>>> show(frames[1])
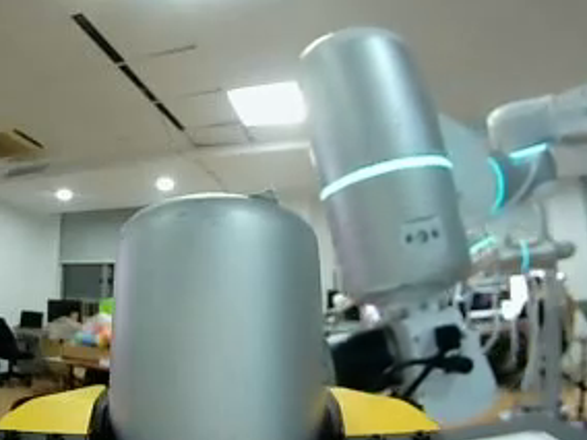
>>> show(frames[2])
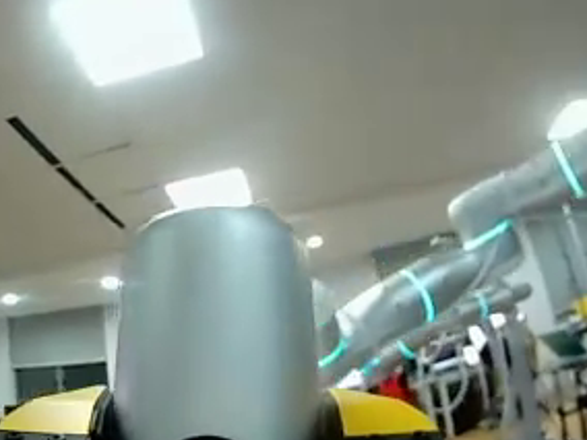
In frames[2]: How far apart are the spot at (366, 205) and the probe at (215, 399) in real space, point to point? 4.3 m
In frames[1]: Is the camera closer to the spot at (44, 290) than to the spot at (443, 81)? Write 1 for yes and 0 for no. 0
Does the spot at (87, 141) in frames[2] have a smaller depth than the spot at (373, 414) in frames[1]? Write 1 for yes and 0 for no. 0
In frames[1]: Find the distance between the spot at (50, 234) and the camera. 5.5 m
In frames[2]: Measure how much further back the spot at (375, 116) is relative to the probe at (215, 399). 2.9 m
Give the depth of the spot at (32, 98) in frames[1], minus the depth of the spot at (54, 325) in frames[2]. -2.1 m
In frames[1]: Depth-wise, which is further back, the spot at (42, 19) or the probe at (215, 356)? the spot at (42, 19)
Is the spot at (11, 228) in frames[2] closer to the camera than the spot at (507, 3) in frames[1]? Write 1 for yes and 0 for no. 0
